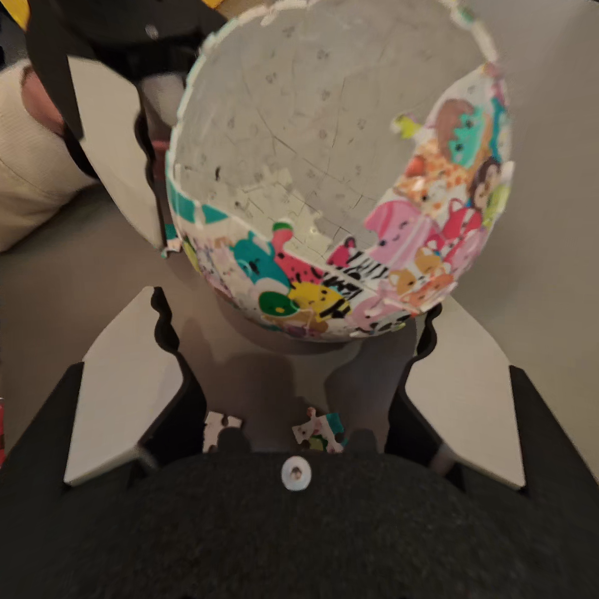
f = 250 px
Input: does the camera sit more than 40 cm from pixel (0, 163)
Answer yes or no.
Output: No.
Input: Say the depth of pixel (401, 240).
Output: 6.4 cm.
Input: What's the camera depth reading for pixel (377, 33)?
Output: 6.4 cm.
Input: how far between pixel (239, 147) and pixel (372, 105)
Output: 3.6 cm.
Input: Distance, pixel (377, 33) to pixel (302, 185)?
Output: 4.3 cm.
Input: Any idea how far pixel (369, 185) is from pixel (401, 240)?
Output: 1.6 cm.
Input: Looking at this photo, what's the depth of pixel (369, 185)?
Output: 6.1 cm.
